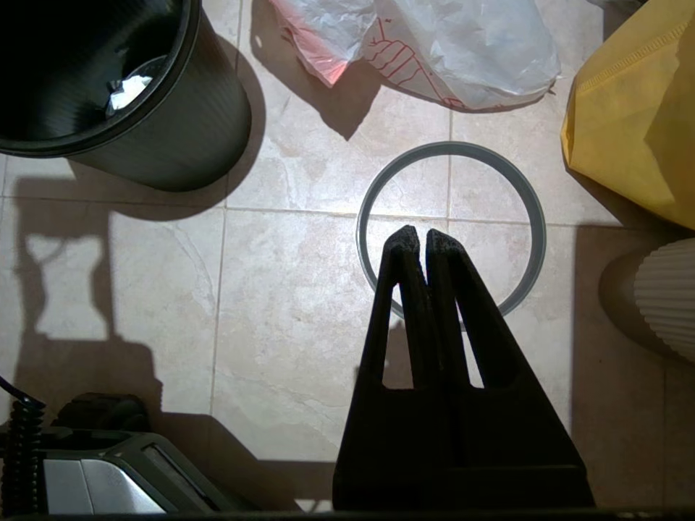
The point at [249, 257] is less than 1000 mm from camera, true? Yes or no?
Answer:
yes
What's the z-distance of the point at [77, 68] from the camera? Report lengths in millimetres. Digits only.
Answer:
579
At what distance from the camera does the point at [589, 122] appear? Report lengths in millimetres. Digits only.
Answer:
550
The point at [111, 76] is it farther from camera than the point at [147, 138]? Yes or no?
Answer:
yes
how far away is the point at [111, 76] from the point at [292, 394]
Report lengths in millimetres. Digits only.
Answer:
481
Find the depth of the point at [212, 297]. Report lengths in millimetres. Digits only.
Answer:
640
